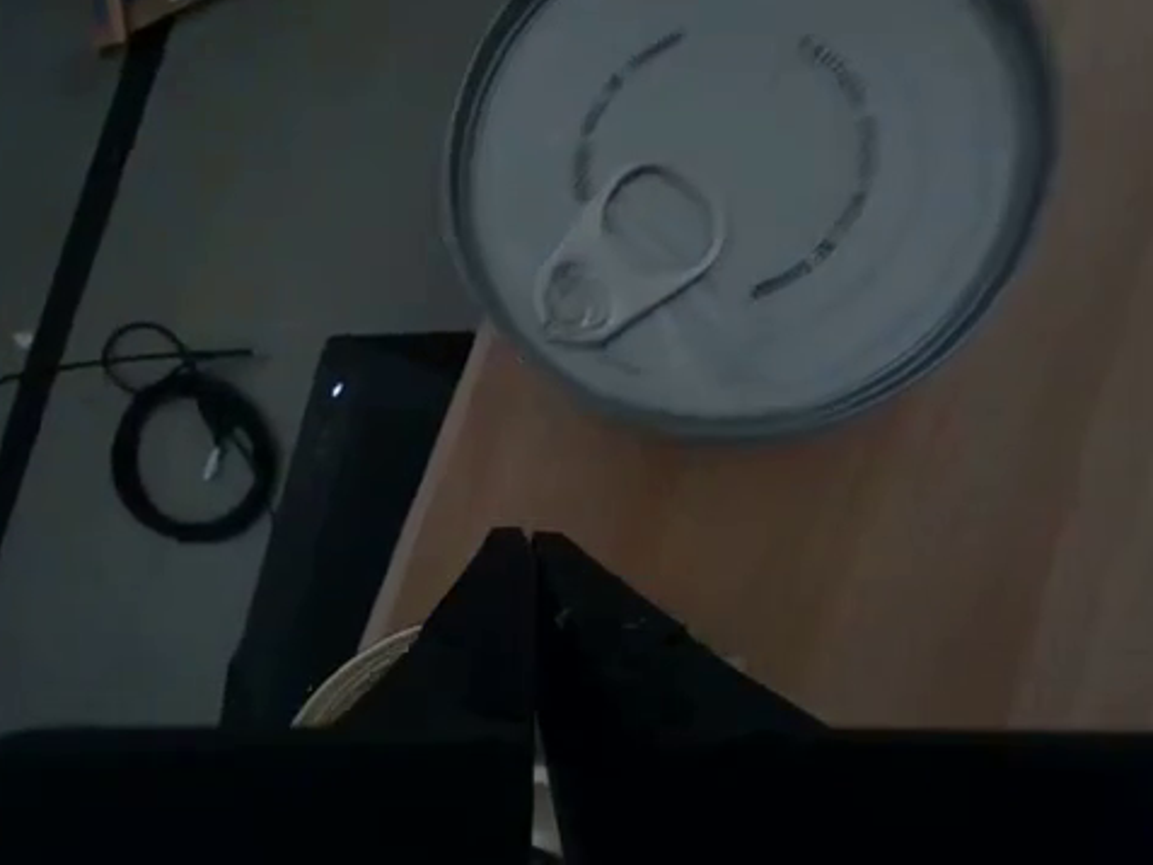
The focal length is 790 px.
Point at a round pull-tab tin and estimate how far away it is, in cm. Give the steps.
Position in the image: (752, 163)
Opposite edges: (450, 216), (1035, 216)
Size in pixels = 1035 − 450 = 585 px
Actual size ≈ 7.7 cm
Distance from the camera = focal length × actual size / size in pixels = 790 × 7.7 / 585 = 10.4 cm
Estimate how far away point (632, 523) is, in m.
0.14
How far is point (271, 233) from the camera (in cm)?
127.9
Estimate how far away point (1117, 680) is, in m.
0.12
